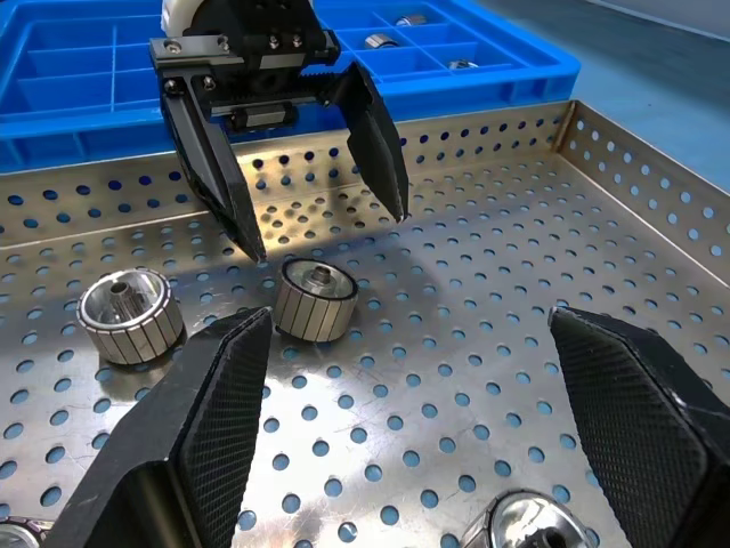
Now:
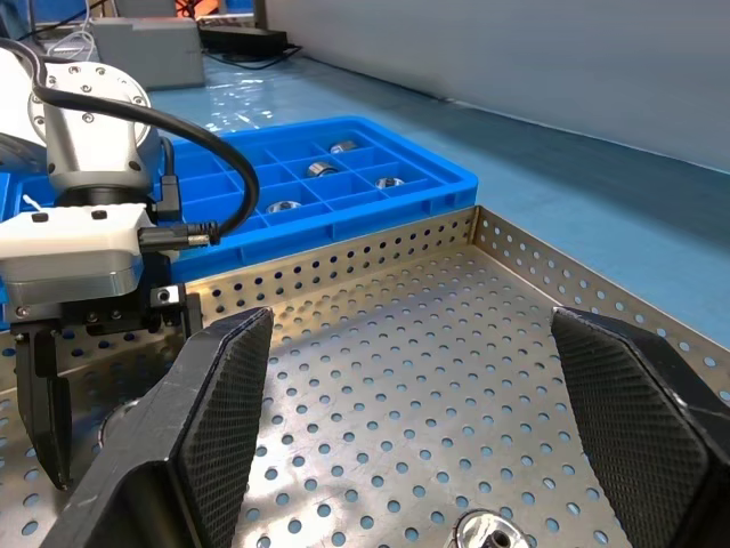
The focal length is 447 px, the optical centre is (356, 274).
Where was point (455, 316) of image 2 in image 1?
[523, 235]
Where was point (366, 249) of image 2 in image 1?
[423, 138]
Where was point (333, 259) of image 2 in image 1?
hidden
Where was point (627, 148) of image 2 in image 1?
out of view
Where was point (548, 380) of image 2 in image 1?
hidden
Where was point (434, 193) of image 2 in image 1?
[519, 75]
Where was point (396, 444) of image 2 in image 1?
[426, 380]
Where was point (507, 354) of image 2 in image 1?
[585, 289]
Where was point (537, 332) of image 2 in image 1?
[629, 268]
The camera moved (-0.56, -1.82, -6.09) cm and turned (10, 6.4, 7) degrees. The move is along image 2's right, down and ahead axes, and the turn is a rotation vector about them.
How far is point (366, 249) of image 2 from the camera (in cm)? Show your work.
In image 1: (423, 138)
Lens distortion: small
With the camera's turn undone = (423, 138) rotated by (-10, -6.4, -7) degrees = (359, 217)
Shift in y = 217 - 249 = -32 px
Pixels from centre = 217 - 274 = -57 px
Depth = (focal length · move down - pixels from centre · move ahead) / shift = (447 · (-1.82) - (-57) · (-6.09)) / (-32) = (-813.54 - 347.13) / (-32) = -1160.67 / (-32) = 36.3 cm
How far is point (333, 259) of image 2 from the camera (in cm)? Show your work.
In image 1: hidden, so can't triangulate
Depth ≈ 34.0 cm
